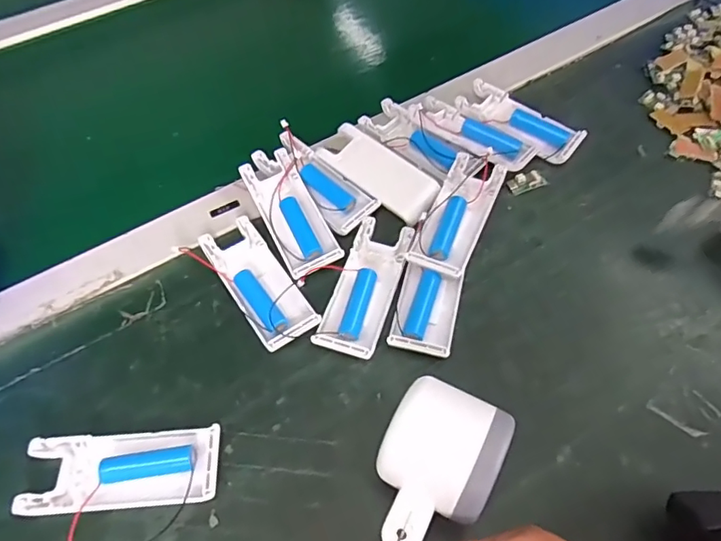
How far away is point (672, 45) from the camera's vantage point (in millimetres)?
483

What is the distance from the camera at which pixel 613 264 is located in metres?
0.36

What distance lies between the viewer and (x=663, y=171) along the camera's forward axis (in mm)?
406

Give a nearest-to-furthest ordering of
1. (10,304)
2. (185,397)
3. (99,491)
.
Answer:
1. (99,491)
2. (185,397)
3. (10,304)

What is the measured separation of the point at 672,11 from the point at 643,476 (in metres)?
0.47

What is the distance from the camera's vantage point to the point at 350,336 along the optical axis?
32.6cm

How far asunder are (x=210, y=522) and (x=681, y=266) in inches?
13.60

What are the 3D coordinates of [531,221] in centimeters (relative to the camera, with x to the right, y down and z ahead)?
(12.8, -3.7, 38.6)

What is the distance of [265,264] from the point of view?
36.3 centimetres

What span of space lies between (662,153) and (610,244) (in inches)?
4.22

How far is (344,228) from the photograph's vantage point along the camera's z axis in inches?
14.73

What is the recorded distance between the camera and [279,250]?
36.9 cm

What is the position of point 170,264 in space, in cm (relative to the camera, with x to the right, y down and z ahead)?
(-13.5, -0.5, 36.4)

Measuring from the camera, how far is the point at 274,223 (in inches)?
14.88

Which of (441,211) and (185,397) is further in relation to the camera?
(441,211)

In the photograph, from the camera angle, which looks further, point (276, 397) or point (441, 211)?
point (441, 211)

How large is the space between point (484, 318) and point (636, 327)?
99 millimetres

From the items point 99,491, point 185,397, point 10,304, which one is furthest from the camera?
point 10,304

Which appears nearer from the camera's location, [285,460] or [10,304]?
[285,460]

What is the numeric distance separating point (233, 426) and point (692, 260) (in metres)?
0.33

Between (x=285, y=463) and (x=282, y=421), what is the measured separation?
0.082ft

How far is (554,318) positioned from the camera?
34.4cm

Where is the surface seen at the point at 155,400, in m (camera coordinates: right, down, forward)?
(-0.124, 0.079, 0.312)
